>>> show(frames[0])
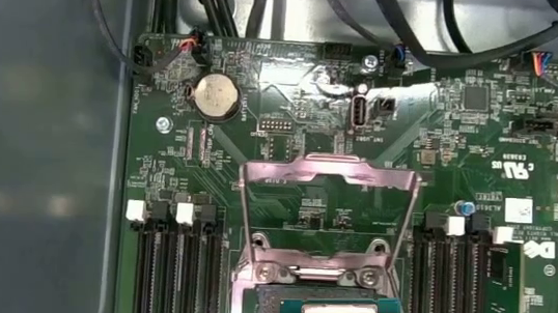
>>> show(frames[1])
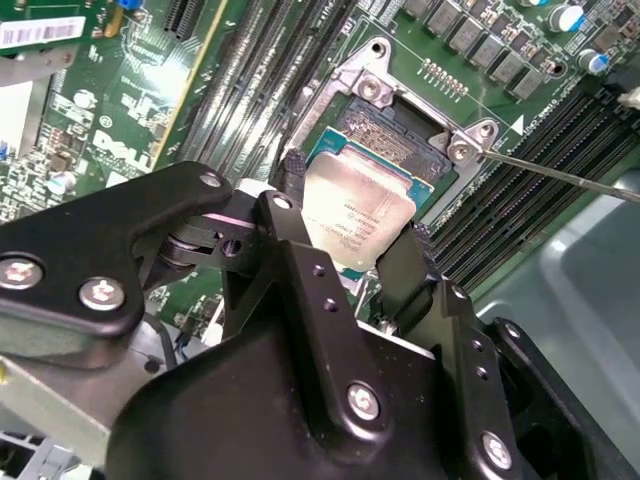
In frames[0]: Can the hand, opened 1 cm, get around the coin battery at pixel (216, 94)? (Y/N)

N.

